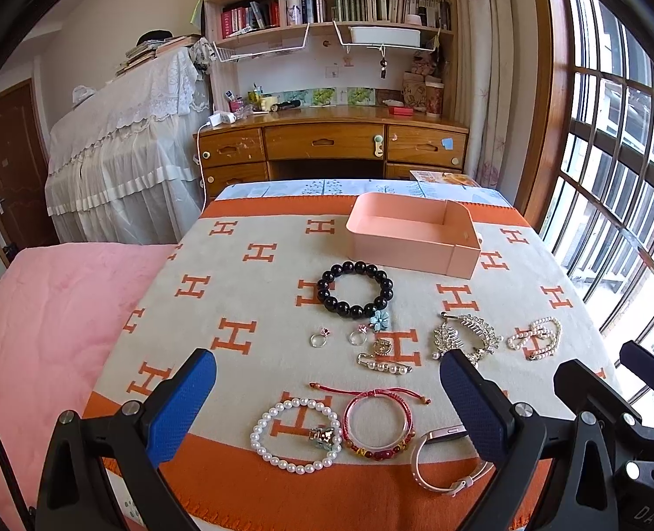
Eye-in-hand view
Given the spot at (319, 468) and the spot at (455, 302), return the one closer to the camera.
The spot at (319, 468) is closest.
Could you estimate how far the spot at (389, 467) is from the camera?
About 164 millimeters from the camera.
What distance is the spot at (411, 366) from the camera at?
236 millimeters or so.
